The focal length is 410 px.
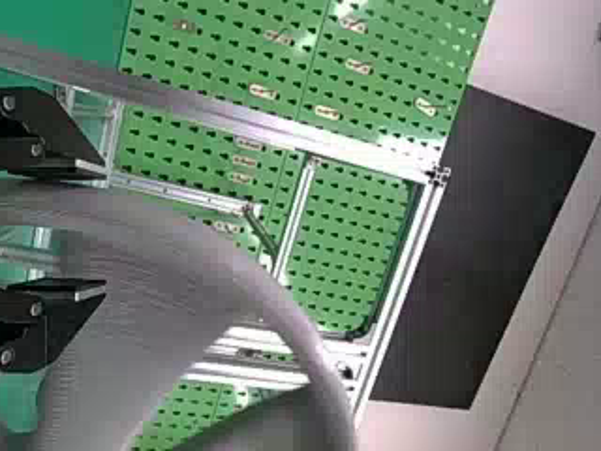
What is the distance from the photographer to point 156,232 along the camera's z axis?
148 mm

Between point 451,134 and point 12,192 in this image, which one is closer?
point 12,192

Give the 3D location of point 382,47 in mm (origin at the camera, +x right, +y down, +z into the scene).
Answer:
(236, -519, 1205)

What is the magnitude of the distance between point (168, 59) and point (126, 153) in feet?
0.895

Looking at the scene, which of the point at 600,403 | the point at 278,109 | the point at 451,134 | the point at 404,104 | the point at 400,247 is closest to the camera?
the point at 400,247

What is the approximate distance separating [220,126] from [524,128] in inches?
58.17

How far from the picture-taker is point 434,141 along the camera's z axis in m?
1.326

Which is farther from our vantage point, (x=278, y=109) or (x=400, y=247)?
(x=278, y=109)

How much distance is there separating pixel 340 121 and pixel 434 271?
696 mm

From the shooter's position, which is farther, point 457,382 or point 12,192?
point 457,382

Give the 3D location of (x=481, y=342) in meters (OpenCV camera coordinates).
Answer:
(0.743, 0.484, 1.721)

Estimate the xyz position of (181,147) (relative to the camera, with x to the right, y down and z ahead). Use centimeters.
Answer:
(-33.3, -21.7, 110.6)

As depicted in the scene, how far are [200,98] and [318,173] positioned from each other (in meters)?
0.929

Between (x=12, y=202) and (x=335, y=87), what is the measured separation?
1.148 m

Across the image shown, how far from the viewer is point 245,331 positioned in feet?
1.252

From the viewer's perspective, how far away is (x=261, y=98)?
1140mm

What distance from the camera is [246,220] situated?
1115 millimetres

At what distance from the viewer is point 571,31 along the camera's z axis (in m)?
1.523

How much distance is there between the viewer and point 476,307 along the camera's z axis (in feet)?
5.443

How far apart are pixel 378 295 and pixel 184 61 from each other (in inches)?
35.59

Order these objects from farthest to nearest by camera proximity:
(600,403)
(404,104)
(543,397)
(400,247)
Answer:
(543,397)
(600,403)
(404,104)
(400,247)

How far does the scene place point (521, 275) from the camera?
1679 millimetres

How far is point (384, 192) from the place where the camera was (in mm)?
1315
